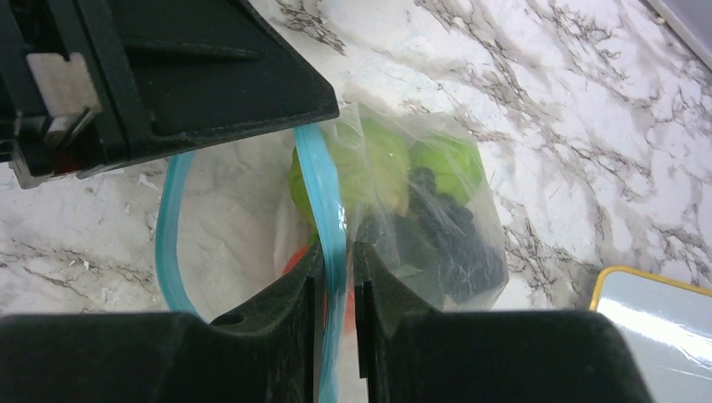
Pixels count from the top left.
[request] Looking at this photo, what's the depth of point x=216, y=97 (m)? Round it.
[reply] roughly 0.10 m
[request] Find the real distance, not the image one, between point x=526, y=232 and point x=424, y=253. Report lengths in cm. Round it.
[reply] roughly 21 cm
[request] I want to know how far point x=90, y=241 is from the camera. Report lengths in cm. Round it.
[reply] roughly 28 cm
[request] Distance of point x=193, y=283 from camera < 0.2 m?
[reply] no
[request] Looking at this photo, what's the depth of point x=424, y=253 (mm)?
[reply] roughly 241 mm
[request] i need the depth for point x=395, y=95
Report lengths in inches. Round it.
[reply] roughly 14 in
